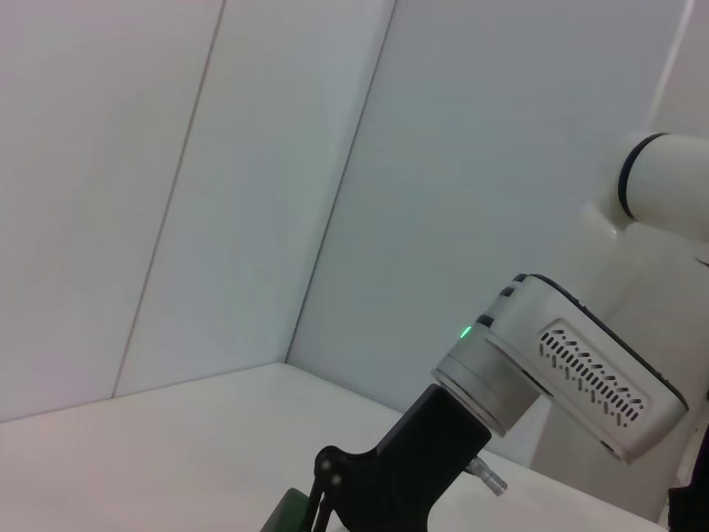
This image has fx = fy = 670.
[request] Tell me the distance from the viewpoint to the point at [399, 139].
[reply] 100.5 centimetres
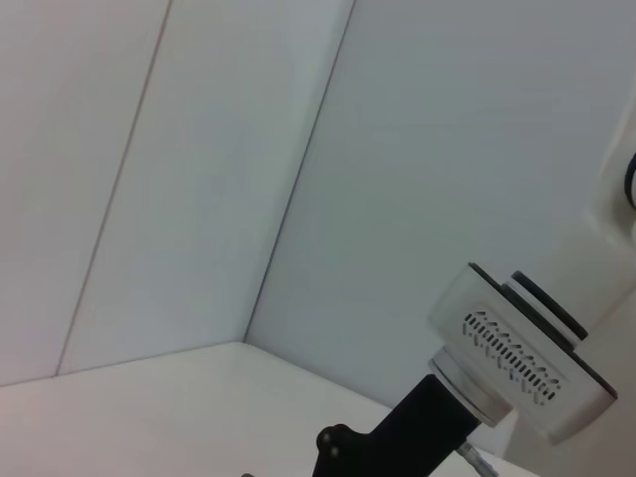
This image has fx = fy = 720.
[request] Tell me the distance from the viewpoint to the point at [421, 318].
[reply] 98.1 centimetres
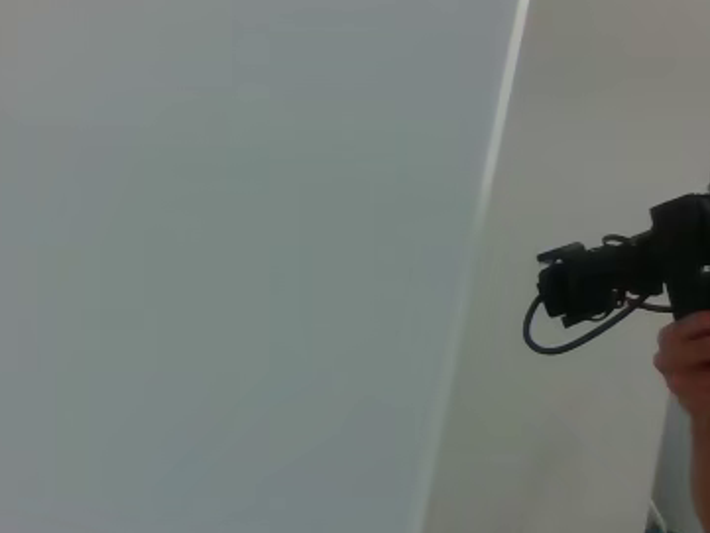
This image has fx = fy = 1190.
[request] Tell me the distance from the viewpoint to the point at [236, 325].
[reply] 81.1 centimetres
